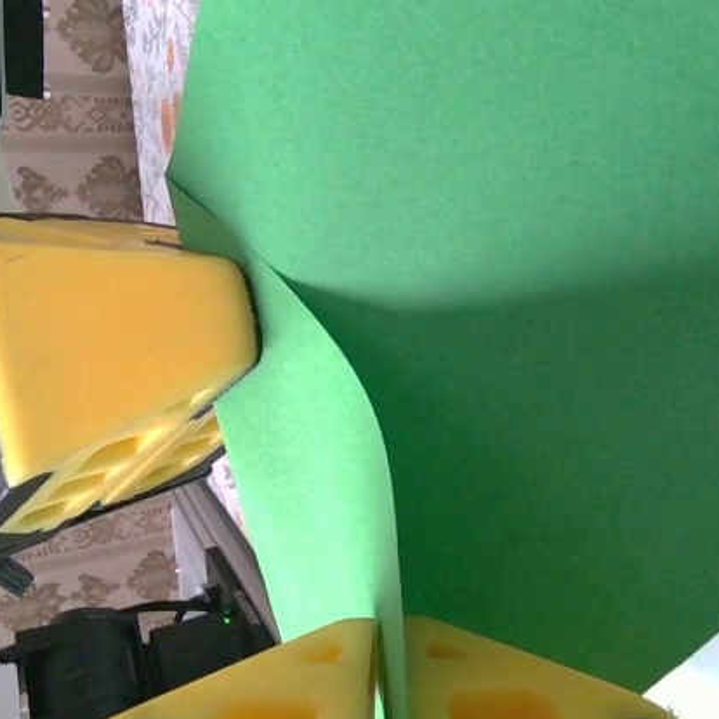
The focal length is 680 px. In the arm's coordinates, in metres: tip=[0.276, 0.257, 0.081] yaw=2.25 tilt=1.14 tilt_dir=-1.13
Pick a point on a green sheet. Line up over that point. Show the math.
Green sheet: at (600, 219)
Spot straight below the gripper: (480, 617)
Offset right in the picture ≈ 0.010 m
Offset up in the picture ≈ 0.056 m
Picture right, in the arm's axes = (cos(yaw), sin(yaw)) = (cos(2.25), sin(2.25)) = (-0.628, 0.778)
Picture up, in the arm's axes = (-sin(yaw), cos(yaw)) = (-0.778, -0.628)
Move = offset right × picture right + offset up × picture up = 0.010 × (-0.628, 0.778) + 0.056 × (-0.778, -0.628) = (-0.050, -0.027) m
Target = tip + move = (0.276, 0.257) + (-0.050, -0.027) = (0.226, 0.230) m
Length of the move = √((-0.050)² + (-0.027)²) = 0.057 m
Lined up to begin with (within 0.02 m)? 0.057 ≥ 0.02, so no
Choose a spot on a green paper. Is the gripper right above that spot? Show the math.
Green paper: at (297, 424)
Spot straight below the gripper: (480, 617)
Offset right in the picture ≈ -0.016 m
Offset up in the picture ≈ 0.028 m
Picture right, in the arm's axes = (cos(yaw), sin(yaw)) = (cos(2.25), sin(2.25)) = (-0.628, 0.778)
Picture up, in the arm's axes = (-sin(yaw), cos(yaw)) = (-0.778, -0.628)
Move = offset right × picture right + offset up × picture up = -0.016 × (-0.628, 0.778) + 0.028 × (-0.778, -0.628) = (-0.012, -0.030) m
Target = tip + move = (0.276, 0.257) + (-0.012, -0.030) = (0.264, 0.227) m
Length of the move = √((-0.012)² + (-0.030)²) = 0.032 m
Lined up (within 0.02 m)? 0.032 ≥ 0.02, so no
